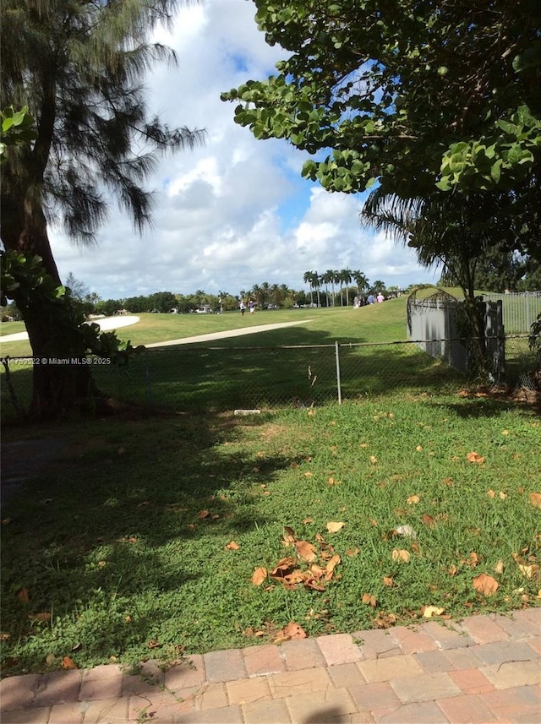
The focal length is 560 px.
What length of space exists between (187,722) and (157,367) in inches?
531

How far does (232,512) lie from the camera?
4.18 m

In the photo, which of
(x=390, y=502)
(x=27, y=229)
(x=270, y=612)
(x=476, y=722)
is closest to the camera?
(x=476, y=722)

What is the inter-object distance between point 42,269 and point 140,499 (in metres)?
3.26

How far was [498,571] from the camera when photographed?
307 cm

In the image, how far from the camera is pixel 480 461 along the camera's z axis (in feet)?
16.8

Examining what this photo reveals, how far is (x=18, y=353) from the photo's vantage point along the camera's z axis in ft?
70.7

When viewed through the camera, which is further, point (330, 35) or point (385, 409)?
point (385, 409)

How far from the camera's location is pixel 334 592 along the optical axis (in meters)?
2.97

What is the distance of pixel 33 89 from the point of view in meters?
6.95

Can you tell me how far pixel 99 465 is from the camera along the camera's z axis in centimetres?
577

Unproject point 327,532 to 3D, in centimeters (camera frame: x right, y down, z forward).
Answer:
(38, 113, 369)

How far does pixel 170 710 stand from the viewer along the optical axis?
7.24 feet

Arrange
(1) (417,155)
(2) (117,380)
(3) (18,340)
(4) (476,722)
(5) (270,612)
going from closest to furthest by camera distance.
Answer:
(4) (476,722) → (5) (270,612) → (1) (417,155) → (2) (117,380) → (3) (18,340)

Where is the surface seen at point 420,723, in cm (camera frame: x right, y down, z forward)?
(56, 136, 209)

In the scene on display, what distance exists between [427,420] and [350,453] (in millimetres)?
1747

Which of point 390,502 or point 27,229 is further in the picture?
point 27,229

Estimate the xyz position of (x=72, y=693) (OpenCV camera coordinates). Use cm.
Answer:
(-83, 139, 232)

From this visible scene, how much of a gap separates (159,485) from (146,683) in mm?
2668

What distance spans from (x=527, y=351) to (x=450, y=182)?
10639mm

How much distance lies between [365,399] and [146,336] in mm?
20282

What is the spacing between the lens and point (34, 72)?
6781mm

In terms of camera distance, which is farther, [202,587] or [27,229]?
[27,229]
